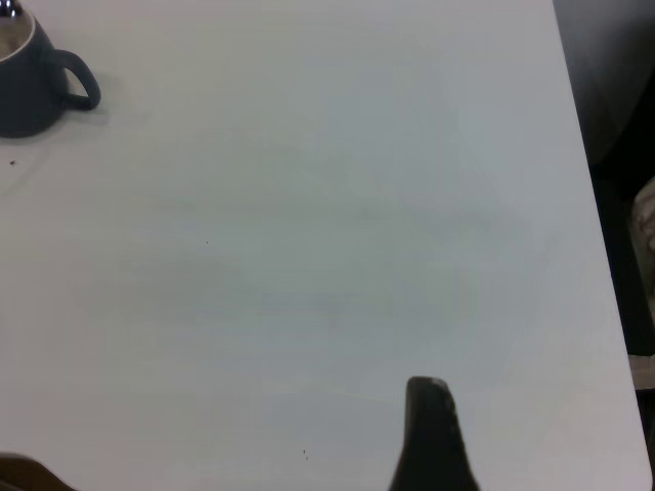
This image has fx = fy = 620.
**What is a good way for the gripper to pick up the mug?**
Grip its handle and keep it upright.

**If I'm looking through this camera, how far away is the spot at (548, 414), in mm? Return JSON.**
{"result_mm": 471}

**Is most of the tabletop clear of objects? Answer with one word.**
Yes

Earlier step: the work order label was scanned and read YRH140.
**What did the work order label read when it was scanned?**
YRH140

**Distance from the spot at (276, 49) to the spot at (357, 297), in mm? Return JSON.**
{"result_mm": 282}

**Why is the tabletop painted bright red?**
The tabletop isn't red; it is a pale white or light grey.

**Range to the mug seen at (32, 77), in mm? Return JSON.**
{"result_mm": 505}

